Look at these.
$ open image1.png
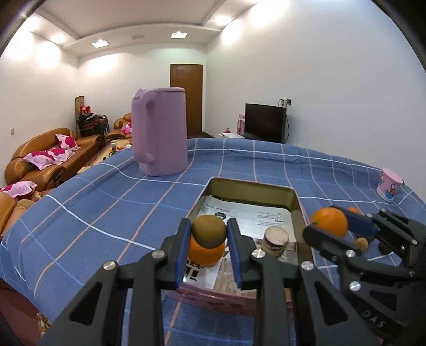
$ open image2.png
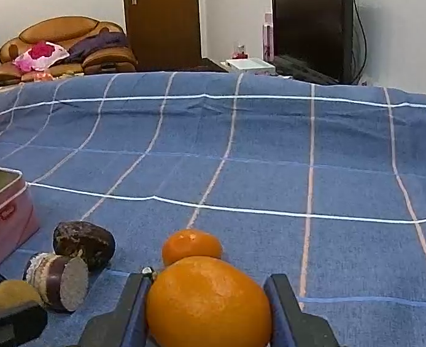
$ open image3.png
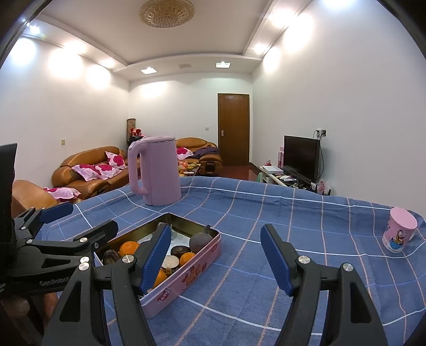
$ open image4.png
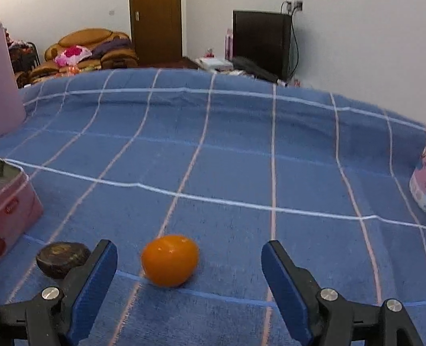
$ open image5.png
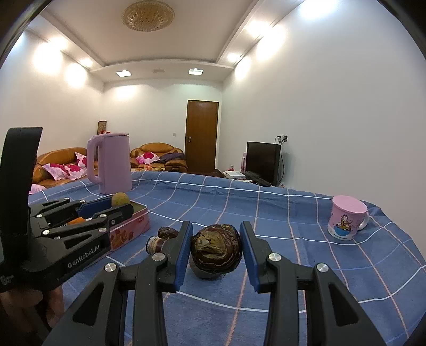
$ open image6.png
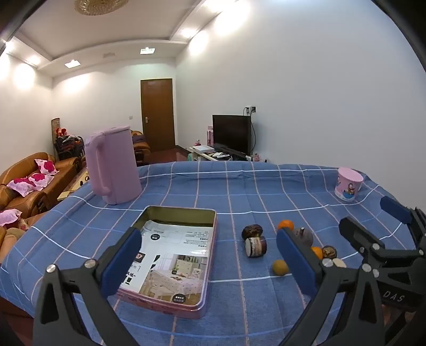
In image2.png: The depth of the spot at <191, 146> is 415mm.
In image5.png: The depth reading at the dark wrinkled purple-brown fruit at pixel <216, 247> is 98mm.
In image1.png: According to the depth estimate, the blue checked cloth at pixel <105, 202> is 269mm from the camera.
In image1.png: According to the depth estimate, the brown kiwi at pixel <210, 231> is 110mm from the camera.
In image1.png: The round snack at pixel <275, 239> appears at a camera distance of 173mm.
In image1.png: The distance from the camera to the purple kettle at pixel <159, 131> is 347mm.
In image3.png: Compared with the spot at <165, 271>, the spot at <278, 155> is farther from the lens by 2117mm.
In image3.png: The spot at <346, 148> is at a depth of 1060mm.
